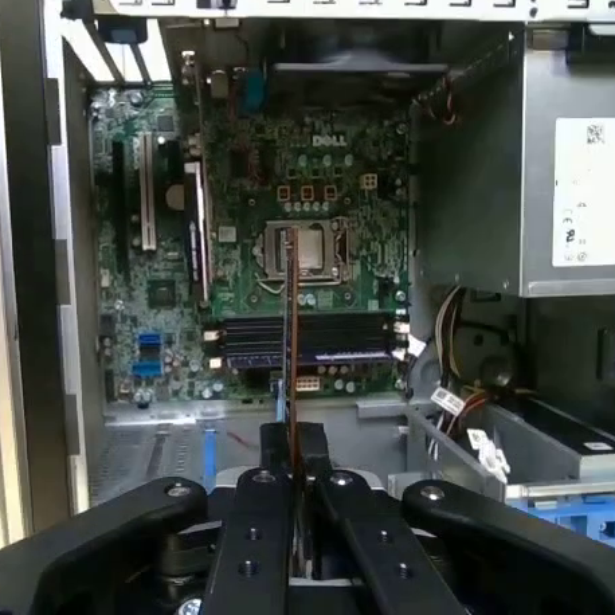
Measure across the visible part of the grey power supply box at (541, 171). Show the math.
True span ≈ 12.9 cm
Edges: (537, 297), (546, 52)
Span in the image = √((546 - 537)² + (297 - 52)²) = 245 px
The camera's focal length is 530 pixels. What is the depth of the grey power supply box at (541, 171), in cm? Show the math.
Depth = focal length × true span / span in the image = 530 × 12.9 / 245 = 27.9 cm
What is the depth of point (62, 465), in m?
0.265
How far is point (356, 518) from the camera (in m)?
0.094
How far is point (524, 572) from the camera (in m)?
0.087
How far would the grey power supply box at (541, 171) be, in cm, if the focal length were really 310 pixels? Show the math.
Depth = focal length × true span / span in the image = 310 × 12.9 / 245 = 16.3 cm
